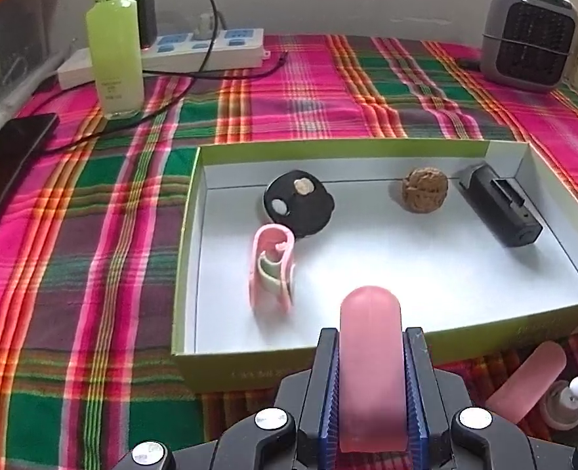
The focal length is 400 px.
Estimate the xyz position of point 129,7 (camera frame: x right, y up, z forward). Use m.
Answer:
(-0.149, 0.194, 0.295)

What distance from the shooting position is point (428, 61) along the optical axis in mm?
462

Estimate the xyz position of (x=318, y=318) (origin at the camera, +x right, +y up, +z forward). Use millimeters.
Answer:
(14, -42, 201)

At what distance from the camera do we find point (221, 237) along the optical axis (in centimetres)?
24.0

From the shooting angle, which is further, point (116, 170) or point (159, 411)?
point (116, 170)

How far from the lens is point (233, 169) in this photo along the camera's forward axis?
261 millimetres

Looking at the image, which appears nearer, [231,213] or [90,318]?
[90,318]

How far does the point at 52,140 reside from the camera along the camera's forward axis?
333mm

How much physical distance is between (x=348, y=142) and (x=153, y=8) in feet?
1.098

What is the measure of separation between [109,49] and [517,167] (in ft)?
1.170

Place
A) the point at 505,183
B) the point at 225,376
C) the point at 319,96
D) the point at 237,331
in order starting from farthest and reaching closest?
the point at 319,96 > the point at 505,183 > the point at 237,331 > the point at 225,376

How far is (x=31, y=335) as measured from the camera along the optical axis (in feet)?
0.633

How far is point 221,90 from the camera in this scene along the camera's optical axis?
381 mm

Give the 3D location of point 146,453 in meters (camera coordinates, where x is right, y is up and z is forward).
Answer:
(-0.031, -0.043, 0.070)

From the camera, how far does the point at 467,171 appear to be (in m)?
0.270

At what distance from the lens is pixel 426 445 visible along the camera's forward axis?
6.9 cm

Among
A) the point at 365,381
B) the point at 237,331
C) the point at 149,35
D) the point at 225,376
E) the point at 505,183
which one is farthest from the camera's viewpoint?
the point at 149,35

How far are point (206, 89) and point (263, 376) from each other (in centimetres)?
31.0

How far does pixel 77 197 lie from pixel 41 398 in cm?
15.3

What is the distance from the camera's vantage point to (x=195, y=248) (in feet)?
0.728

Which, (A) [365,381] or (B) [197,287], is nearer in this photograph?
(A) [365,381]

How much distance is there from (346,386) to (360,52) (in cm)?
46.5

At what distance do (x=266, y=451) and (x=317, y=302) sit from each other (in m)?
0.136
